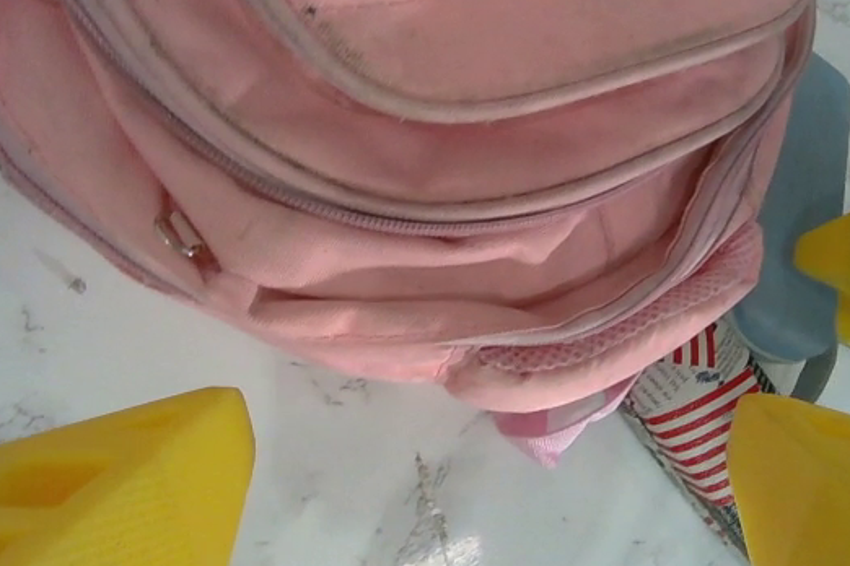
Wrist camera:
How far would the fingers have to move in a straight line to touch the striped pouch at pixel (709, 399)? Measure in cm. No need to be exact. Don't use digits. -> Twenty-one centimetres.
How far away from the viewer does the student bag at pixel (455, 83) sit? Measure in cm. No need to be exact. Don't use digits. -> Fifteen centimetres.
Relative to my fingertips, how far to the side is the student bag at pixel (455, 83)? Measure in cm. No need to be exact. Don't use digits. -> One centimetre to the left.
To point my fingers straight at the student bag at pixel (455, 83), up or down in my image? -> Up.
